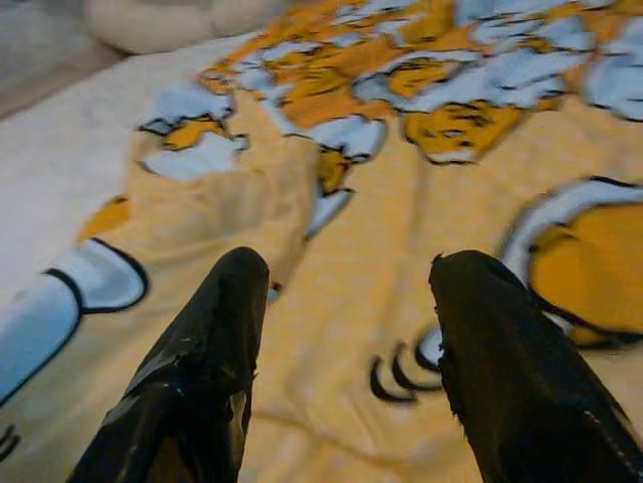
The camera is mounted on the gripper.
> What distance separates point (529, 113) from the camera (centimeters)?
37.4 cm
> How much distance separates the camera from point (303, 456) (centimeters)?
19.7 cm
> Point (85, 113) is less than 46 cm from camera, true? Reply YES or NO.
NO
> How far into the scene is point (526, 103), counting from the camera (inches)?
15.3 in
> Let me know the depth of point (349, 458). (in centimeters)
19.2 cm
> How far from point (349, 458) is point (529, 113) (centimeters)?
33.6 cm
